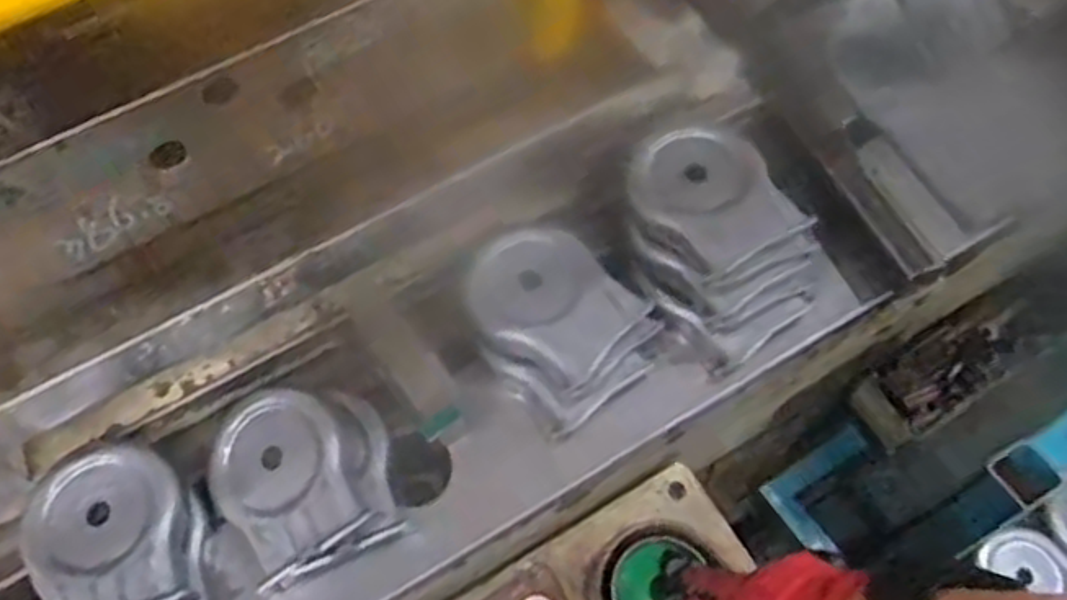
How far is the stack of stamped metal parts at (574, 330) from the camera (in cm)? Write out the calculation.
Edge pixels: (477, 250), (621, 393)
Physical size ≈ 14.8 cm
Apparent size = sqrt((621 - 477)^2 + (393 - 250)^2) = 203 px
Focal length ≈ 940 px
Depth = focal length * physical size / apparent size = 940 * 14.8 / 203 = 68.5 cm
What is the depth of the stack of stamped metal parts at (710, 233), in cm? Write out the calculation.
Edge pixels: (641, 142), (785, 332)
Physical size ≈ 17.7 cm
Apparent size = sqrt((785 - 641)^2 + (332 - 142)^2) = 238 px
Depth = focal length * physical size / apparent size = 940 * 17.7 / 238 = 69.9 cm
